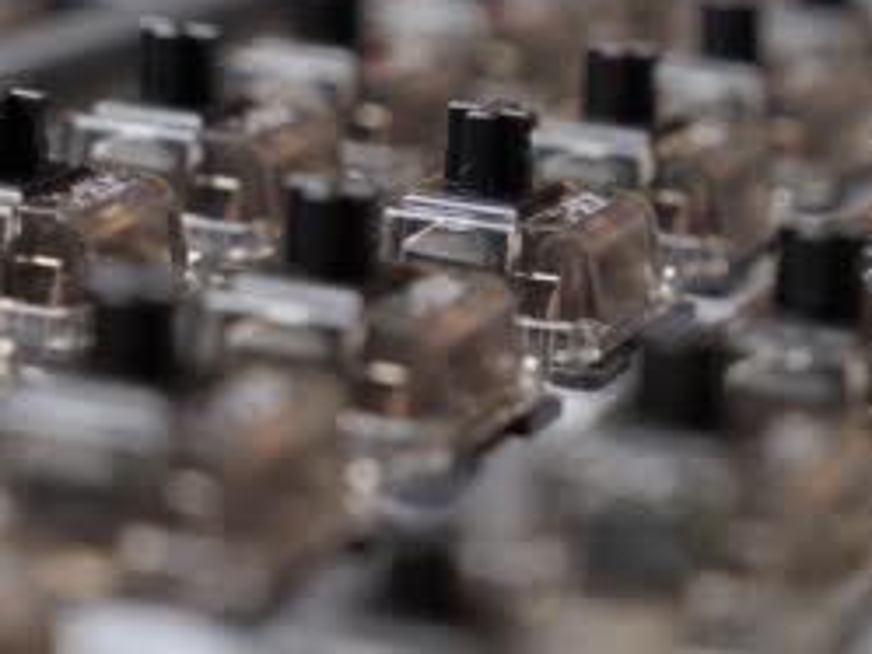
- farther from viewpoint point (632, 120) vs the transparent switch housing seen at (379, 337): Point (632, 120).
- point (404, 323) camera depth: 7.7 inches.
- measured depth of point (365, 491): 7.5 inches.
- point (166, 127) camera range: 8.6 inches.
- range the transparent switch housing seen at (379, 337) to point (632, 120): 1.3 inches.
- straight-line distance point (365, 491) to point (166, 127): 1.4 inches.
